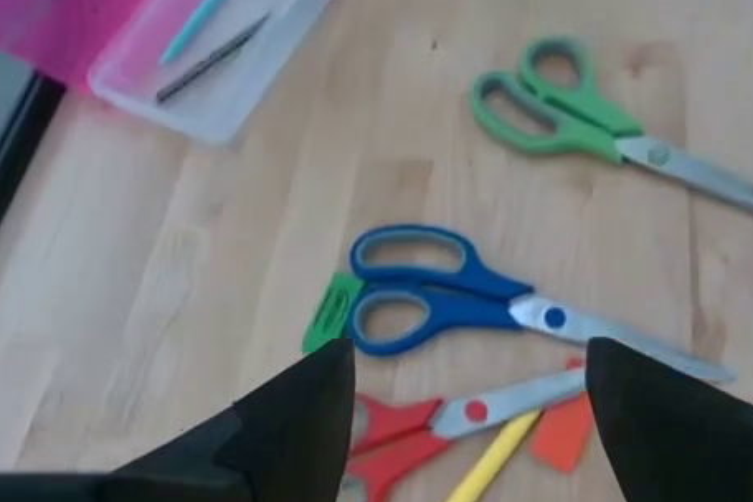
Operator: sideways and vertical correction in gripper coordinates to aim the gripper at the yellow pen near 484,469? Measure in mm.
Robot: To center the yellow pen near 484,469 on the tool axis, the gripper moves 16 millimetres right and 110 millimetres down.
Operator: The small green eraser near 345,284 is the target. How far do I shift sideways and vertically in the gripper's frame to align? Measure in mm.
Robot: The sideways and vertical offset from the gripper's axis to the small green eraser near 345,284 is 55 millimetres left and 53 millimetres down.
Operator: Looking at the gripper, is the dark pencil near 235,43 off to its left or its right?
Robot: Pretty sure it's left.
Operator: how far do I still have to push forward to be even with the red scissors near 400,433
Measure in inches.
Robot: About 4.6 inches along the axis.
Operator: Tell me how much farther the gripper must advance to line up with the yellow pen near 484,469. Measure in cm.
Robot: 9.8 centimetres along the approach axis.
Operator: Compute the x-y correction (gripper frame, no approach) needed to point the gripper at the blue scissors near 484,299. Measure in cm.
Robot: Aligning the claw with the blue scissors near 484,299 in the gripper's own frame takes 1.9 centimetres right and 5.1 centimetres down.
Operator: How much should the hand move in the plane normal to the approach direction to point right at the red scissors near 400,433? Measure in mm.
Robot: To line the gripper up with the red scissors near 400,433 in its own frame, it should move 22 millimetres left and 104 millimetres down.
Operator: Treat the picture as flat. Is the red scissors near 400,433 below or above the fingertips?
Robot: In the picture, the red scissors near 400,433 is below the fingertips.
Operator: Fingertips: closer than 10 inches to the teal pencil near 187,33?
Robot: no
